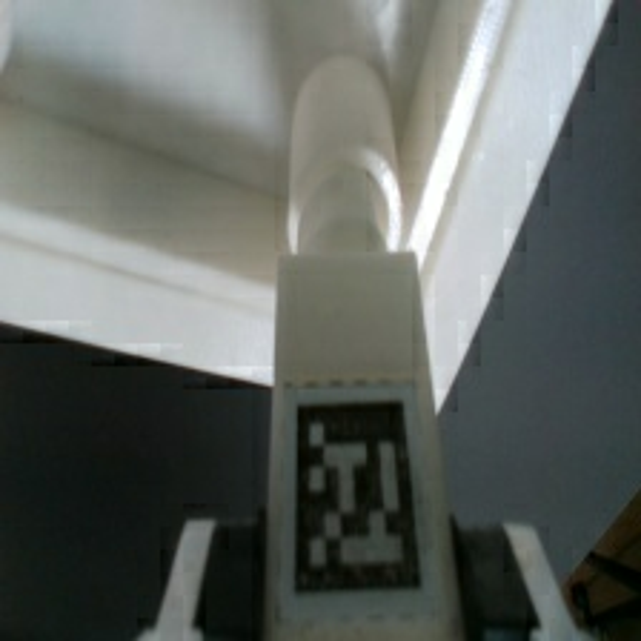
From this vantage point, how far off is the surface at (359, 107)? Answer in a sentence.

The range from the camera to the surface at (359, 107) is 12.5 cm.

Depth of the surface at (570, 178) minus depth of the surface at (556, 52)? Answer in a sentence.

The extra depth of the surface at (570, 178) over the surface at (556, 52) is 4.9 cm.

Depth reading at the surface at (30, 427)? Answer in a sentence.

Relative to the camera, the surface at (30, 427) sits at a depth of 21.0 cm.

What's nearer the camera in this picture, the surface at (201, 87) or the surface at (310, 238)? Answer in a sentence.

Of the two, the surface at (201, 87) and the surface at (310, 238), the one nearest the camera is the surface at (310, 238).

